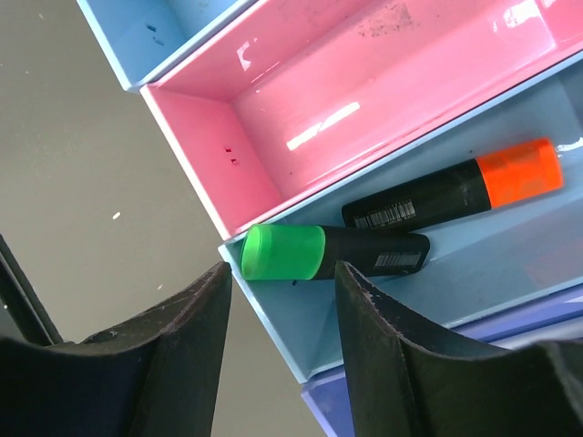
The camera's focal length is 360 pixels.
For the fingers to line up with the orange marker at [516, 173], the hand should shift 11.2cm right.
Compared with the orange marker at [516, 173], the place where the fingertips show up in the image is lower.
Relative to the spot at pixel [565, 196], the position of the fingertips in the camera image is lower.
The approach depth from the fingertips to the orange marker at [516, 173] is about 4.6cm.
